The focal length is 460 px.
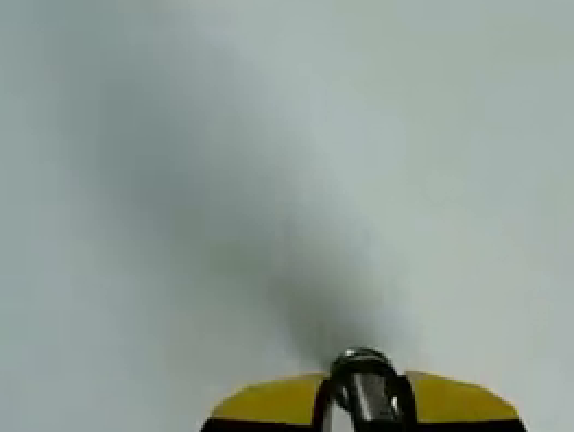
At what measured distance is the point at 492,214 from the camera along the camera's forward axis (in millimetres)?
141

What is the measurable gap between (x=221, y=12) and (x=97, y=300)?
0.369 feet

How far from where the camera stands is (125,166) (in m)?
0.154

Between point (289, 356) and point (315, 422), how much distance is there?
62 mm

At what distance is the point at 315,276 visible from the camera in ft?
0.472

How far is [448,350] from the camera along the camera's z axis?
13.7 cm

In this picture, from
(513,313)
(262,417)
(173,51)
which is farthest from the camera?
(173,51)

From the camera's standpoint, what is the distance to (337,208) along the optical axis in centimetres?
14.6

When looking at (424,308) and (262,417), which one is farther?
(424,308)

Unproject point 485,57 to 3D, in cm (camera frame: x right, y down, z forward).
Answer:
(7.0, -5.6, 14.7)

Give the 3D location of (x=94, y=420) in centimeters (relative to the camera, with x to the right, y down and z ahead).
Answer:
(-7.0, 7.4, 14.5)

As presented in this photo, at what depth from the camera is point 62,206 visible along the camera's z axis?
6.11 inches

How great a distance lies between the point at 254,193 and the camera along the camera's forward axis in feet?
0.489

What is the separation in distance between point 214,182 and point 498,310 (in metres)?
0.102

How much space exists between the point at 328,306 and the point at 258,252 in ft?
0.091

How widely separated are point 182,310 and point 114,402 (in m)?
0.044

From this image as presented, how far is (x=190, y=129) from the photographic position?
0.154 m

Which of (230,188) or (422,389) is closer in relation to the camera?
(422,389)

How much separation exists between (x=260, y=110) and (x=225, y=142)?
16mm

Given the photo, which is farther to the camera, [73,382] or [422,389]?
[73,382]

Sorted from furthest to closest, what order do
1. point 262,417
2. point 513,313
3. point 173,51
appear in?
point 173,51, point 513,313, point 262,417

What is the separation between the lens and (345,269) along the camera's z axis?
14.3 centimetres

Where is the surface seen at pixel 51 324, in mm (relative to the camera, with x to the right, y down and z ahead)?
(-86, 41, 150)
